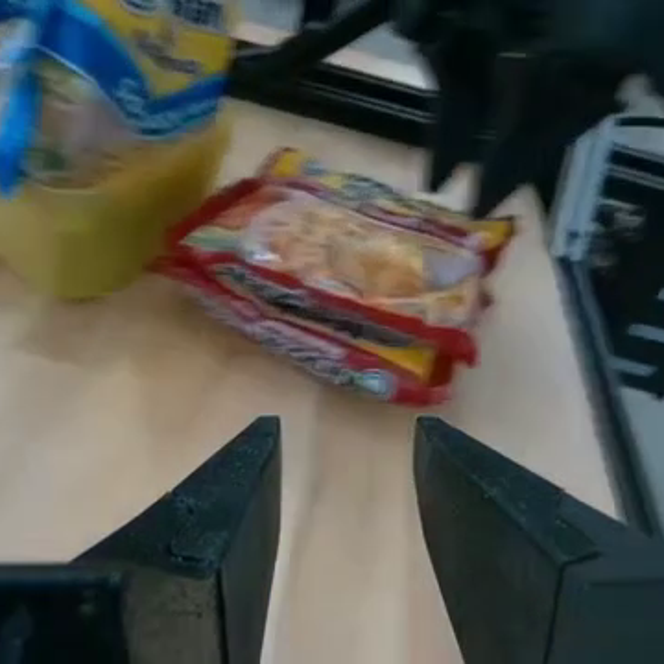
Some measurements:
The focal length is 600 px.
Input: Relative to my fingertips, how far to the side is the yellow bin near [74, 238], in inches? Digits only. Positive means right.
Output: -4.1
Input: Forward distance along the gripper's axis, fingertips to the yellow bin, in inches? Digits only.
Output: 6.2
